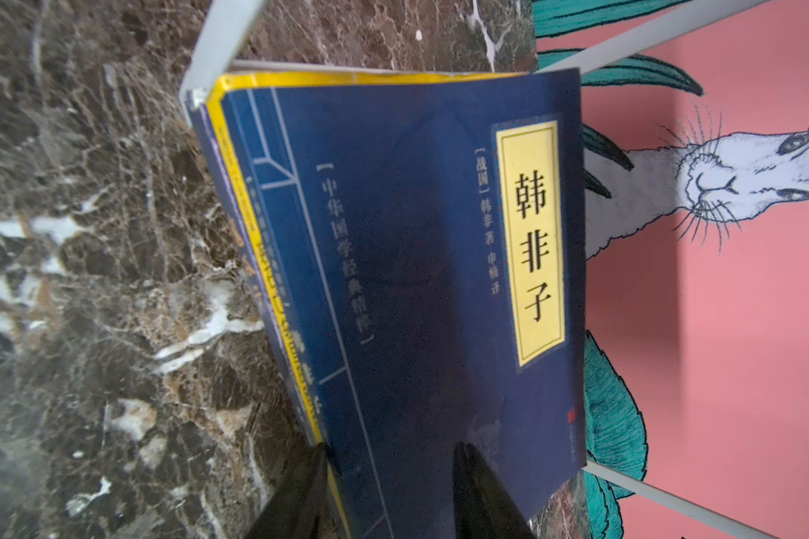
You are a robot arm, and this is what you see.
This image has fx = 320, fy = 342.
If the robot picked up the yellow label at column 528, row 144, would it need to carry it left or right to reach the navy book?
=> left
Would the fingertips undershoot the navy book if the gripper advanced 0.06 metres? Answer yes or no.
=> no
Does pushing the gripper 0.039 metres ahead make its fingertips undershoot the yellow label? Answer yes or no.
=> yes
